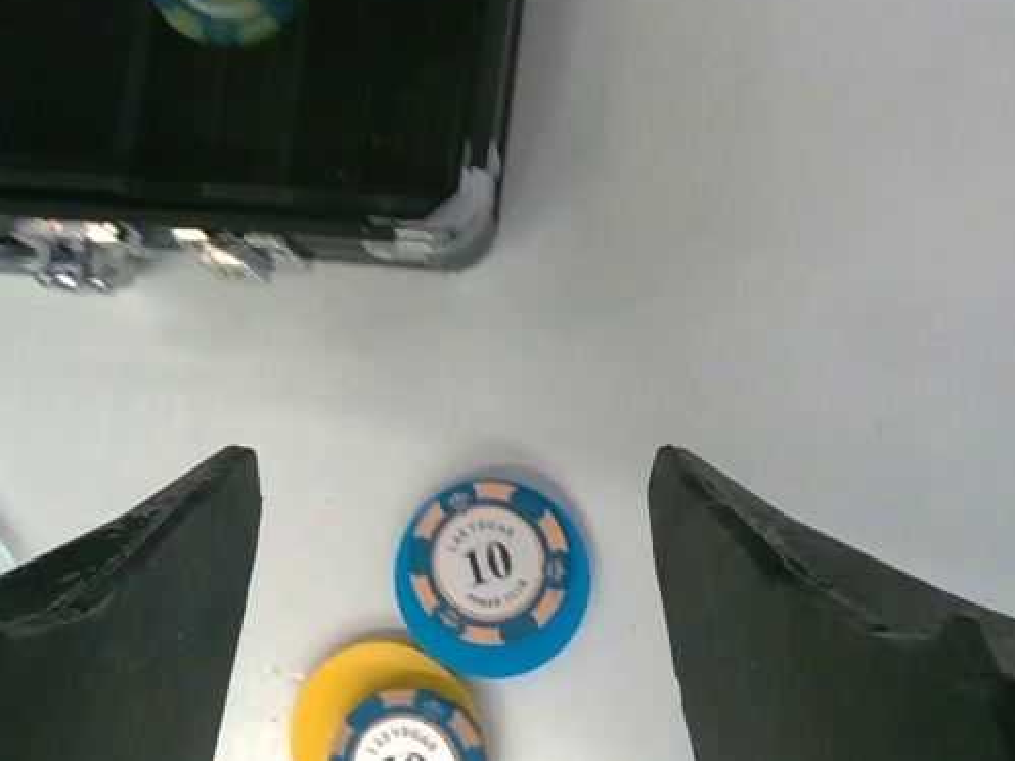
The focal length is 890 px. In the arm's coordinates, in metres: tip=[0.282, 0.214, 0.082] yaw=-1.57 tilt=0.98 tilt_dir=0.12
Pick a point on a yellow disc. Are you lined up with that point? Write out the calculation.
Yellow disc: at (350, 694)
Spot straight below the gripper: (511, 451)
Error right in the image ≈ -0.041 m
Error up in the image ≈ -0.062 m
Image right, in the arm's axes = (cos(yaw), sin(yaw)) = (cos(-1.57), sin(-1.57)) = (0.001, -1.000)
Image up, in the arm's axes = (-sin(yaw), cos(yaw)) = (1.000, 0.001)
Move = error right · image right + error up · image up = -0.041 · (0.001, -1.000) + (-0.062) · (1.000, 0.001) = (-0.062, 0.041) m
New position = tip + move = (0.282, 0.214) + (-0.062, 0.041) = (0.220, 0.255) m
Distance to move = √((-0.062)² + 0.041²) = 0.074 m
Lined up (within 0.02 m)? 0.074 ≥ 0.02, so no
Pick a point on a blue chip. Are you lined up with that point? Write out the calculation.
Blue chip: at (492, 561)
Spot straight below the gripper: (511, 451)
Error right in the image ≈ -0.004 m
Error up in the image ≈ -0.027 m
Image right, in the arm's axes = (cos(yaw), sin(yaw)) = (cos(-1.57), sin(-1.57)) = (0.001, -1.000)
Image up, in the arm's axes = (-sin(yaw), cos(yaw)) = (1.000, 0.001)
Move = error right · image right + error up · image up = -0.004 · (0.001, -1.000) + (-0.027) · (1.000, 0.001) = (-0.027, 0.004) m
New position = tip + move = (0.282, 0.214) + (-0.027, 0.004) = (0.255, 0.218) m
Distance to move = √((-0.027)² + 0.004²) = 0.027 m
Lined up (within 0.02 m)? 0.027 ≥ 0.02, so no
